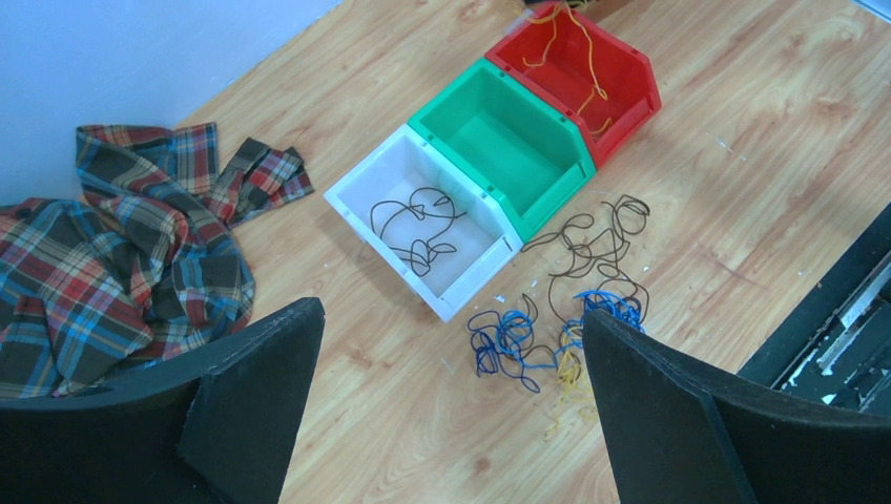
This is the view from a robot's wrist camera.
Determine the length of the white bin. 18.4 centimeters
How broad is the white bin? 11.9 centimeters
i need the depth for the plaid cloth 50.3 centimeters
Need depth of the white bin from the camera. 54.1 centimeters
